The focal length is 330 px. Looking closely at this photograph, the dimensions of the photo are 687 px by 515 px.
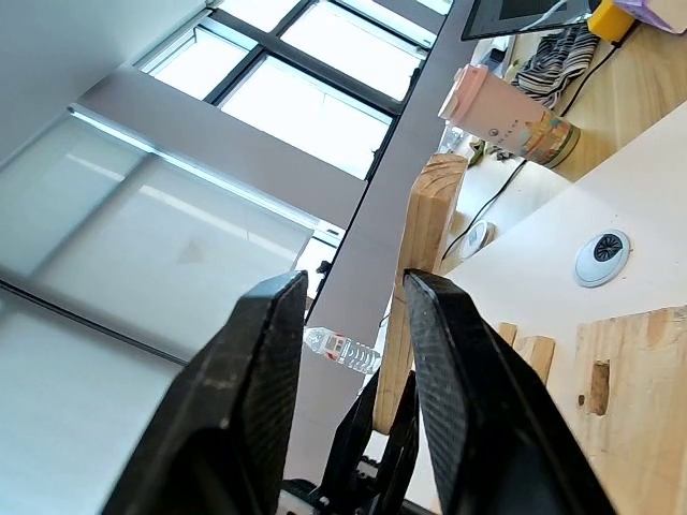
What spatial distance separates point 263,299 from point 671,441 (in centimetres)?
22.8

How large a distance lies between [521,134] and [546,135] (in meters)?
0.03

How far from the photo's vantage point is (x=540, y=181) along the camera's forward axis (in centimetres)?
46.6

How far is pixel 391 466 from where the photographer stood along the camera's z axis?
15.9cm

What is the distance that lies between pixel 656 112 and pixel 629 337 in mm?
249

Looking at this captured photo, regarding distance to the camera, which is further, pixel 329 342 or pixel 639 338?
pixel 329 342

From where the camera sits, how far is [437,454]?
0.07m

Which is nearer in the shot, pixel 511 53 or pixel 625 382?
pixel 625 382

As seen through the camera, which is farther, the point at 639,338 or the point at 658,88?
the point at 658,88

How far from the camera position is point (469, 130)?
0.44m

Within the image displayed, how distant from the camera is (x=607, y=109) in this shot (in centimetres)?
39.2

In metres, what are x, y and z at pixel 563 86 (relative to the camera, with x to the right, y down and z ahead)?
(0.338, -0.291, 0.517)

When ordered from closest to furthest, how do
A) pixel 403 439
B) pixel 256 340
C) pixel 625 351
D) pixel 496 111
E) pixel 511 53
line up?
1. pixel 256 340
2. pixel 403 439
3. pixel 625 351
4. pixel 496 111
5. pixel 511 53

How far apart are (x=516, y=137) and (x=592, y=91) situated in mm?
129

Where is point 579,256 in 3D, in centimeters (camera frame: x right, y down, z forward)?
(22.3, -1.2, 31.9)

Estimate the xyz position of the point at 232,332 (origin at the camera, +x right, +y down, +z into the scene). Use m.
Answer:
(-0.023, 0.012, 0.064)

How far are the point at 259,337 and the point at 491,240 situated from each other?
53.1 cm

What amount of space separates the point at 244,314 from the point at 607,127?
48.3cm

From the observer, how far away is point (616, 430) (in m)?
0.20

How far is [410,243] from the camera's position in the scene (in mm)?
111

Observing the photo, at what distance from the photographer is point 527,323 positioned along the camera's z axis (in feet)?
1.13

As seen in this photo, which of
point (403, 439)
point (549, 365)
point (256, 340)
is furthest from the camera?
point (549, 365)

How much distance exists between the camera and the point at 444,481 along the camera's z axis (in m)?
0.07
